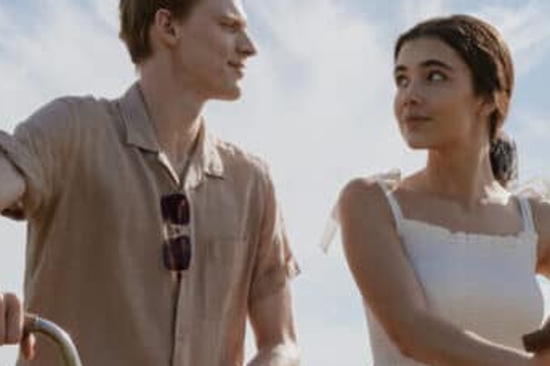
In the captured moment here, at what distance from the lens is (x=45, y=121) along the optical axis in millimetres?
3978

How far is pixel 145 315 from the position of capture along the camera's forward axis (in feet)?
13.0

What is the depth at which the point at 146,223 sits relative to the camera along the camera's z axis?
401 centimetres

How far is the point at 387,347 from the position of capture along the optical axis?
406cm

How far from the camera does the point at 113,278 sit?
13.0 ft

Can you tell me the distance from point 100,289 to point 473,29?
126cm

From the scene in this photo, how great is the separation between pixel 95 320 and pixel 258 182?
0.68m

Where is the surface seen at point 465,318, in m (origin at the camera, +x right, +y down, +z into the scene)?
(0.51, 0.36, 3.95)

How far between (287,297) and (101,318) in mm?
585

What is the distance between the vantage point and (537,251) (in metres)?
4.30

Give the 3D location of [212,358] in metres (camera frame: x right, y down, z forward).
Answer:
(-0.17, 0.48, 4.03)

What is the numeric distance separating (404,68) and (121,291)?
100 centimetres

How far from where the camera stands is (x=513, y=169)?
14.5 ft

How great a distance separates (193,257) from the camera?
4.06 meters

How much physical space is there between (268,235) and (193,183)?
0.30m

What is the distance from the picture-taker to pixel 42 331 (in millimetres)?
3065

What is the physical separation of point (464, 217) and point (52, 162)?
1.16 m

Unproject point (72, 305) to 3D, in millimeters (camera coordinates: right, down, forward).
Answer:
(-543, 329, 3970)
